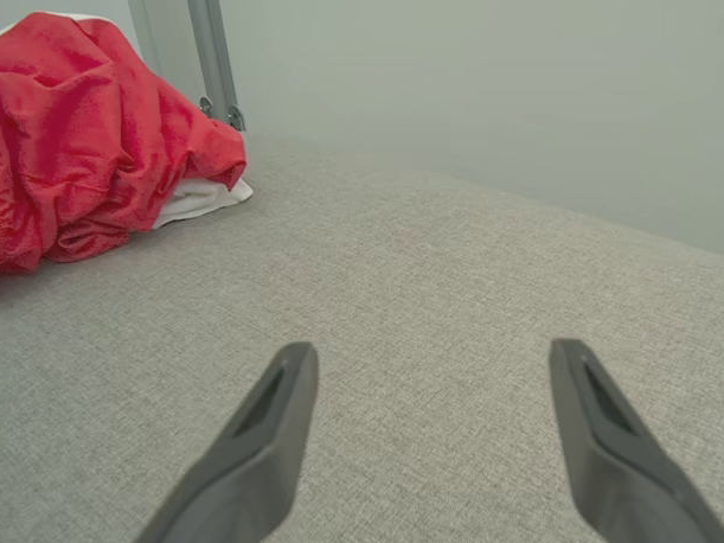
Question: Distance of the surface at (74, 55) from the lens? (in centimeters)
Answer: 39.6

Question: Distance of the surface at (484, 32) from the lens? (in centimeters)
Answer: 72.4

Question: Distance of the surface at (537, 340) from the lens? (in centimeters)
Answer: 27.9

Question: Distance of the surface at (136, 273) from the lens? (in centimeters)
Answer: 35.7

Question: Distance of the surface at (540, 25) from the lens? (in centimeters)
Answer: 67.4

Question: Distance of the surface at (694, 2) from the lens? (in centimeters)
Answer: 56.3

